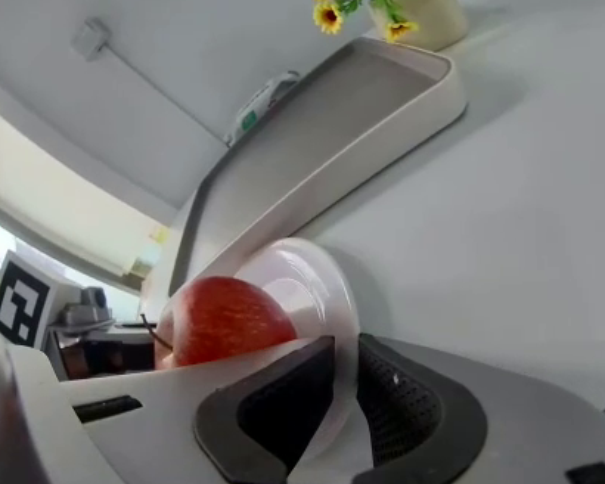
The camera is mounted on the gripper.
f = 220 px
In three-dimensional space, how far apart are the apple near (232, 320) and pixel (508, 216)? Around 0.153 metres.
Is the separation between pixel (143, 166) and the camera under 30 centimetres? No
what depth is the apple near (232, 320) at That's 0.119 metres.
